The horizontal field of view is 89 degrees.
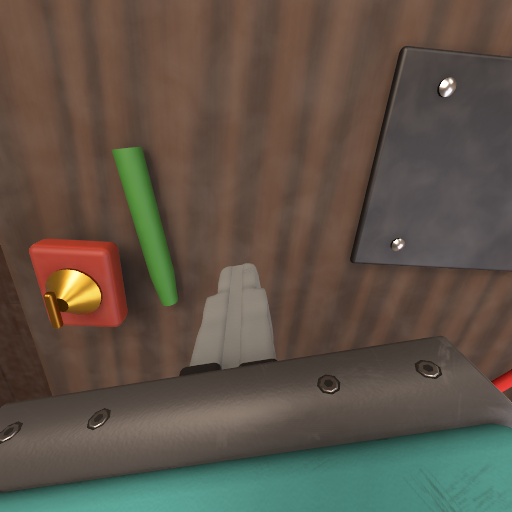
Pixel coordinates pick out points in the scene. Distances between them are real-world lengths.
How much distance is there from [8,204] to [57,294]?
128 millimetres

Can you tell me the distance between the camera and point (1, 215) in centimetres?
29.3

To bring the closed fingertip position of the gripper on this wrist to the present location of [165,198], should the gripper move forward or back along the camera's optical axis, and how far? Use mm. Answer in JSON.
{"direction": "forward", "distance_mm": 140}

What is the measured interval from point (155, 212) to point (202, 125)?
102 millimetres

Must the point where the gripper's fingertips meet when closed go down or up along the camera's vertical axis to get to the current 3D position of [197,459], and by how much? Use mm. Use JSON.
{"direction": "down", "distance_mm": 23}

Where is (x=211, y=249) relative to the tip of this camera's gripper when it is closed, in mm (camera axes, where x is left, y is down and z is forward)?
(46, -22, 167)

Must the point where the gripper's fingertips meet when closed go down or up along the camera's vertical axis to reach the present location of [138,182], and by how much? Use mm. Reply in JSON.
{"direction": "up", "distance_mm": 87}

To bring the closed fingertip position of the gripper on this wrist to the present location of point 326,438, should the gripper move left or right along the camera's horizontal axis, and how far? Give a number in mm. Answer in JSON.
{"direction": "right", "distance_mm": 21}

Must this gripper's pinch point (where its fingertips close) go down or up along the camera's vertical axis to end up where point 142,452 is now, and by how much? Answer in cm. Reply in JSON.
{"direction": "down", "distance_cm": 2.3}

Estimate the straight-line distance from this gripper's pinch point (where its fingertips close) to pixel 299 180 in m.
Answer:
0.18

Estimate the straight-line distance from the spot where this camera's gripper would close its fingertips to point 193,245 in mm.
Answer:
179

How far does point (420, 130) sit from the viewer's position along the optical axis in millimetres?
263

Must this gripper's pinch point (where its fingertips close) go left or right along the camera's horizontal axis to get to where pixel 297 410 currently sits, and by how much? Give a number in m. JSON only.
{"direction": "right", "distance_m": 0.017}

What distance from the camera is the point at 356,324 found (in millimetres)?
373

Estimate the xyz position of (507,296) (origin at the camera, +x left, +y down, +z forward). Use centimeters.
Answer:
(-34.8, 5.6, 36.2)

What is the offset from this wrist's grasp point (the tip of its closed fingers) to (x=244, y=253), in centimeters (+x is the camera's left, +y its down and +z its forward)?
(0.6, -1.7, 17.0)

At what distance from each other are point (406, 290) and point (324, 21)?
1.036 feet

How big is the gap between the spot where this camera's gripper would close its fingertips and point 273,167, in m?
0.17

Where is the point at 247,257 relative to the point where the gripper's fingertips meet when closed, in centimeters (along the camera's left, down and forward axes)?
(0.2, -1.2, 17.2)

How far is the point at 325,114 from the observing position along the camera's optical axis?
263 mm
